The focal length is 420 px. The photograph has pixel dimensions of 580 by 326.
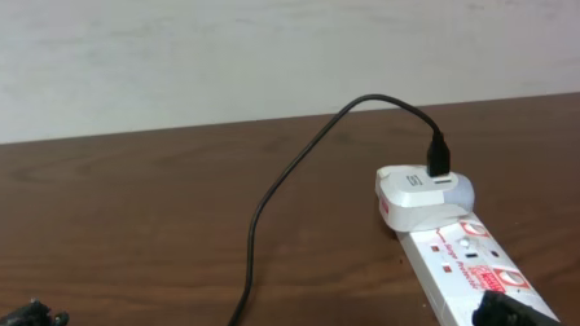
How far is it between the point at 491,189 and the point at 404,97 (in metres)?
0.228

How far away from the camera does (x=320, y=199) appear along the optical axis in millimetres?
435

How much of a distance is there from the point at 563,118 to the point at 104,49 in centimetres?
60.9

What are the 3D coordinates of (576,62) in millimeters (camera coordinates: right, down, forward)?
(395, -138, 625)

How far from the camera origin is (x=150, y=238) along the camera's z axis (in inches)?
15.35

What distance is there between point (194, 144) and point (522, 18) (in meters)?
0.464

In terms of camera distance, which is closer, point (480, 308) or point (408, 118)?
point (480, 308)

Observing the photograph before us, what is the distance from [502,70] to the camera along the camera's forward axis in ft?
2.035

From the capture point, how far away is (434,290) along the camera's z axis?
29.8cm

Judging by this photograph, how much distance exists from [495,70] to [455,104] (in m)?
0.067

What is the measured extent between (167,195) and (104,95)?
22.6 cm

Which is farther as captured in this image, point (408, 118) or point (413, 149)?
point (408, 118)

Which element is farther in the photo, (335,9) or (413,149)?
(335,9)

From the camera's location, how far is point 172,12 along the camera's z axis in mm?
543

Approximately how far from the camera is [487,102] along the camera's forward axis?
2.066ft

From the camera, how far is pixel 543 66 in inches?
24.50

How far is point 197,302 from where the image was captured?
31.8 centimetres

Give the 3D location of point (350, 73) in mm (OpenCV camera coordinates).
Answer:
(82, -124, 602)

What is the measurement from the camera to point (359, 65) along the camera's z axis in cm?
59.8

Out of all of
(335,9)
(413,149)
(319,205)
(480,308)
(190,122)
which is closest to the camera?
(480,308)

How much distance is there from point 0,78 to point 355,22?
1.622 feet

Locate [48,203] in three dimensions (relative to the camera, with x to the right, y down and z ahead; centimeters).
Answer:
(-27.5, 4.6, 45.3)

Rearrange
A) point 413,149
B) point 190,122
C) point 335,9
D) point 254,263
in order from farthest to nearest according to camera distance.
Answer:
1. point 190,122
2. point 335,9
3. point 413,149
4. point 254,263
